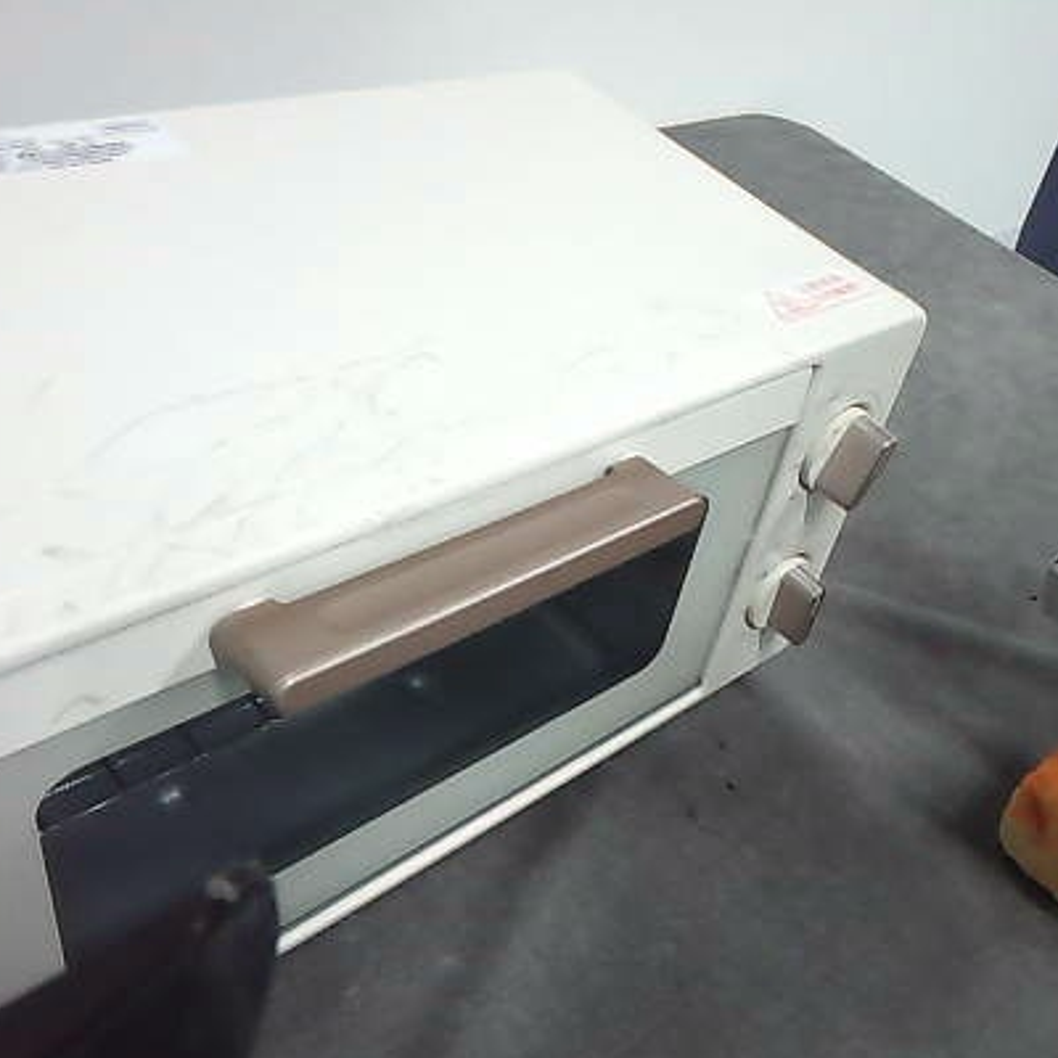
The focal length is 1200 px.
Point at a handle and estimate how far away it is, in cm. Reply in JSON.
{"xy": [450, 580], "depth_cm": 29.8}
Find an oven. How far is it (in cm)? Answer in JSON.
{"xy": [308, 371], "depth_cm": 32.4}
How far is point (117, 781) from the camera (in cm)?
28.7
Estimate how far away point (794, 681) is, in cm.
59.0
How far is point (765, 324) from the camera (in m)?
0.405
